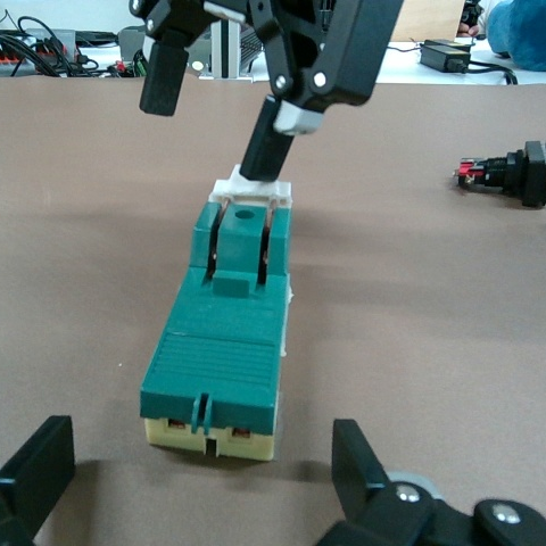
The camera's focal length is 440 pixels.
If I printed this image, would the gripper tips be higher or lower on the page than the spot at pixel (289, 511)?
higher
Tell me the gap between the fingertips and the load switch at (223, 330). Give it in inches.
approximately 1.7 inches
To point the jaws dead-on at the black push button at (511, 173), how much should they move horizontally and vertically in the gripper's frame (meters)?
right by 0.216 meters, up by 0.124 meters
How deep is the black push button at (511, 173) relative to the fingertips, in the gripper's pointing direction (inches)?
approximately 6.6 inches
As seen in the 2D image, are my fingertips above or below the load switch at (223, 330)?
below
